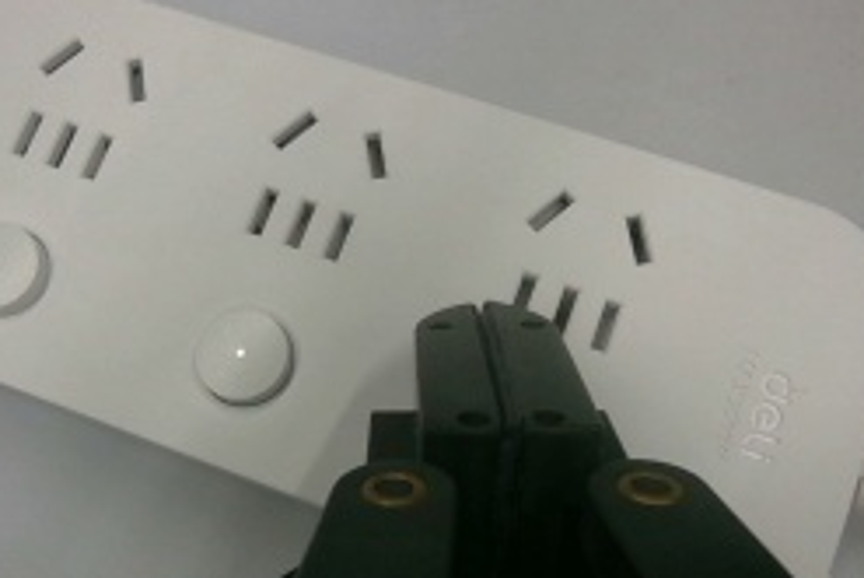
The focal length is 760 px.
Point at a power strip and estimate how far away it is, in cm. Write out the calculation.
Pixel: (141, 208)
Edge pixels: (210, 462), (330, 62)
Size in the image = sqrt((330 - 210)^2 + (462 - 62)^2) = 418 px
Actual size ≈ 6.6 cm
Distance = focal length * actual size / size in the image = 760 * 6.6 / 418 = 12.0 cm
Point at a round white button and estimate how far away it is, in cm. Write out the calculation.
Pixel: (243, 352)
Edge pixels: (212, 391), (279, 324)
Size in the image = sqrt((279 - 212)^2 + (391 - 324)^2) = 95 px
Actual size ≈ 1.4 cm
Distance = focal length * actual size / size in the image = 760 * 1.4 / 95 = 11.2 cm
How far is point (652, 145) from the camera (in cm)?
14.7
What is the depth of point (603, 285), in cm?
11.2
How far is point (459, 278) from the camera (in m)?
0.114
